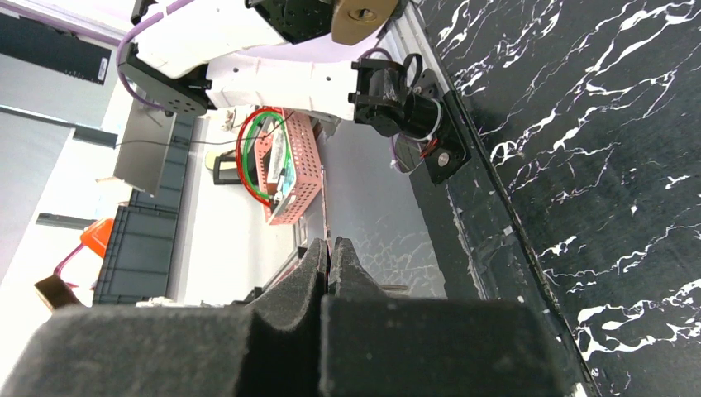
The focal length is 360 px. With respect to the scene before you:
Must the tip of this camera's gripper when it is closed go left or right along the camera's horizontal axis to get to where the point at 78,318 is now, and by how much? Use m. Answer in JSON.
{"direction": "left", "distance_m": 0.017}

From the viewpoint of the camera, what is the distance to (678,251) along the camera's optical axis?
27.0 centimetres

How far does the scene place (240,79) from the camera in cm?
45.4

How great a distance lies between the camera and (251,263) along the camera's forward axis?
7.650ft

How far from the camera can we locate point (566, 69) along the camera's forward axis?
378mm

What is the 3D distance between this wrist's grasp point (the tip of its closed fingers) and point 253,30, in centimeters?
26.7

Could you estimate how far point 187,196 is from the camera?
237.9 centimetres

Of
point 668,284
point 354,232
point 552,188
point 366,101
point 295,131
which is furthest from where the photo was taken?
point 295,131

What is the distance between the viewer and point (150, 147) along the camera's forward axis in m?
0.869

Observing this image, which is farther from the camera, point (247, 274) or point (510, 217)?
point (247, 274)

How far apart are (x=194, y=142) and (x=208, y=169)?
0.213m

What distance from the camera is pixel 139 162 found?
837 millimetres

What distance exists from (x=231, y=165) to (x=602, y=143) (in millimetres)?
1754

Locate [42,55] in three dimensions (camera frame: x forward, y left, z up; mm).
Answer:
(734, 639, 303)

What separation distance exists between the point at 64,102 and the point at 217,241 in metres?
1.667

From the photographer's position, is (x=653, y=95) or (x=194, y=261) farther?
(x=194, y=261)

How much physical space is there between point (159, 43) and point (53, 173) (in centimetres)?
270.0

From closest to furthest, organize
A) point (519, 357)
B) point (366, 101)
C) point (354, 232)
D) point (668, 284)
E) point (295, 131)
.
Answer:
point (519, 357)
point (668, 284)
point (366, 101)
point (354, 232)
point (295, 131)

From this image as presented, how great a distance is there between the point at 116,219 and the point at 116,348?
8.134 feet

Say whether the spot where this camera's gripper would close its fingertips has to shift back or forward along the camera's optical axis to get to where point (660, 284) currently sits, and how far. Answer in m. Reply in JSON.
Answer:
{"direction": "forward", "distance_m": 0.126}

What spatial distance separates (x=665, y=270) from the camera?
275mm

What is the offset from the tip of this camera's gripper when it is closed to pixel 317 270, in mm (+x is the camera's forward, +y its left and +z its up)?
(-48, 2, -2)

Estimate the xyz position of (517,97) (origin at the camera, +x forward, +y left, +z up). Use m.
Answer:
(0.427, -0.199, 0.126)

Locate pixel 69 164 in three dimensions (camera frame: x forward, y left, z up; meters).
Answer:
(2.464, 1.956, 0.264)

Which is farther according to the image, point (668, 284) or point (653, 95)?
point (653, 95)

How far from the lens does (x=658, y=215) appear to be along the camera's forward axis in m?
0.285

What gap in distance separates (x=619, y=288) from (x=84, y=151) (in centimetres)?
315.1
